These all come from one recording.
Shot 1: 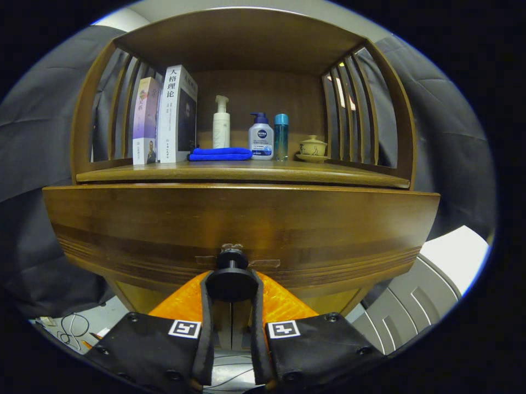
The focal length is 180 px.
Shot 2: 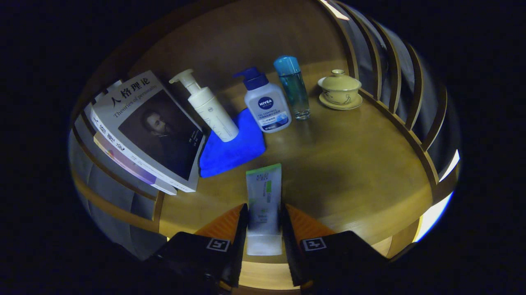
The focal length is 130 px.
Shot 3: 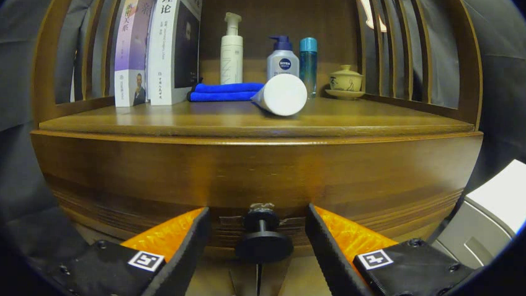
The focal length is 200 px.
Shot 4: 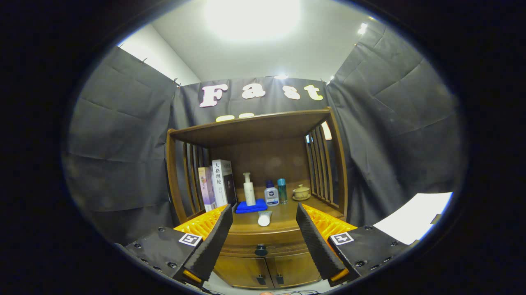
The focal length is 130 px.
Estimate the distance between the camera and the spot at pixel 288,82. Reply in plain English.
The camera is separated from the spot at pixel 288,82 by 144.0 cm.
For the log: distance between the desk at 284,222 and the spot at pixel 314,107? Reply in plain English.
Between the desk at 284,222 and the spot at pixel 314,107, the distance is 137.8 cm.
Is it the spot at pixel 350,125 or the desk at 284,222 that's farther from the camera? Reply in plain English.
Out of the spot at pixel 350,125 and the desk at 284,222, the one further from the camera is the spot at pixel 350,125.
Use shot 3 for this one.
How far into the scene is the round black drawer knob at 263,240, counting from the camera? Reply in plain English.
The depth of the round black drawer knob at 263,240 is 11.6 cm.
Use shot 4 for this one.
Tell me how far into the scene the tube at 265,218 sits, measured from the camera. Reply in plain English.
From the lens, the tube at 265,218 is about 37.5 cm away.
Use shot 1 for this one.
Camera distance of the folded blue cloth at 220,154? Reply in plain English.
The range from the camera to the folded blue cloth at 220,154 is 36.1 cm.
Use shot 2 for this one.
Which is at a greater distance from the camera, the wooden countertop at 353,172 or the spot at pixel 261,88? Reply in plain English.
Ranking the wooden countertop at 353,172 and the spot at pixel 261,88 by depth, the farther comes out as the spot at pixel 261,88.
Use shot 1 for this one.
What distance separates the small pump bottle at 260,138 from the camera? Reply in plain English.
The image puts the small pump bottle at 260,138 at a depth of 41.3 cm.
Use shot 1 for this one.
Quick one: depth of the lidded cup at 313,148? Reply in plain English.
The lidded cup at 313,148 appears at a camera distance of 44.1 cm.
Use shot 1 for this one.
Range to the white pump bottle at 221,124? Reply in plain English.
In camera coordinates, the white pump bottle at 221,124 has a depth of 39.6 cm.
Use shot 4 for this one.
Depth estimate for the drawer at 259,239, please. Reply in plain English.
The range from the camera to the drawer at 259,239 is 31.8 cm.
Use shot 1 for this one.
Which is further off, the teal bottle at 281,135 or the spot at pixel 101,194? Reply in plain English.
Between the teal bottle at 281,135 and the spot at pixel 101,194, the greater distance from the camera belongs to the teal bottle at 281,135.
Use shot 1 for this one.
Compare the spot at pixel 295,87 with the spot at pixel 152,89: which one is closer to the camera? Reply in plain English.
From the camera's viewpoint, the closer of the spot at pixel 295,87 and the spot at pixel 152,89 is the spot at pixel 152,89.
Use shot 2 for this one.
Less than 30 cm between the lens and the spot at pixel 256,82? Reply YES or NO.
YES
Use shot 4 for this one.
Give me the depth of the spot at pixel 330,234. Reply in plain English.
Along the camera's viewing axis, the spot at pixel 330,234 is 7.5 cm out.
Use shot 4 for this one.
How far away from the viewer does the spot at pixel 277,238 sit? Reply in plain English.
The range from the camera to the spot at pixel 277,238 is 31.8 cm.
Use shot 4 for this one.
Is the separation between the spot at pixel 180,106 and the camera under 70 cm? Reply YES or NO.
NO
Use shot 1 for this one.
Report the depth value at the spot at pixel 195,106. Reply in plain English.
The spot at pixel 195,106 appears at a camera distance of 41.2 cm.
